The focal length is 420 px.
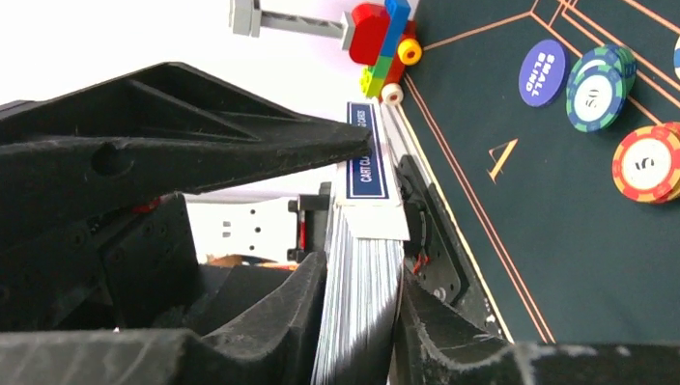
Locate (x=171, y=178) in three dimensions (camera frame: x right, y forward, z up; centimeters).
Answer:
(-4.5, 11.4, 0.4)

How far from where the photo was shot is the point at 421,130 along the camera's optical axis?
0.500m

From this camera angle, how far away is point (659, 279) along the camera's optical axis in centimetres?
21.6

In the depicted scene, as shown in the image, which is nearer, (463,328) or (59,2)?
(463,328)

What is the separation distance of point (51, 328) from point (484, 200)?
1.084 feet

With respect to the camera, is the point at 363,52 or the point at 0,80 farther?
the point at 0,80

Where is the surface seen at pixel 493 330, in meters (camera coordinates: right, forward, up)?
(0.132, 0.350, -0.119)

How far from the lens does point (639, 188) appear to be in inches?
8.49

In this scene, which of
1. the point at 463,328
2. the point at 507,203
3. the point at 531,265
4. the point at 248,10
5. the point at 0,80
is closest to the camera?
the point at 463,328

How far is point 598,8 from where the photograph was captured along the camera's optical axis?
26.4 cm

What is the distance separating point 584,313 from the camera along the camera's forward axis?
261 millimetres

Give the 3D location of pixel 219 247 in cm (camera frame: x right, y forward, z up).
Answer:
(-11.6, 41.0, -5.4)

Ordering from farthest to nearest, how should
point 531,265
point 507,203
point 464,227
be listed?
point 464,227
point 507,203
point 531,265

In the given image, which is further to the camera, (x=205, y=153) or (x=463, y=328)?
(x=205, y=153)

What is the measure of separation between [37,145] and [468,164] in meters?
0.360

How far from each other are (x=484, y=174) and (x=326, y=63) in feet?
1.153

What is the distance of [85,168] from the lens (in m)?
0.100

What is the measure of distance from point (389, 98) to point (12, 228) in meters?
0.506

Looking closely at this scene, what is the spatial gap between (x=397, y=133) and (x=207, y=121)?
0.451 m

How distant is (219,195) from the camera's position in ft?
1.397

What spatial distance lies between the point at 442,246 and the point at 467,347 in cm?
36.6

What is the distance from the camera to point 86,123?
12.1 centimetres

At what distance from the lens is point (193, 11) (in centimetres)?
55.8
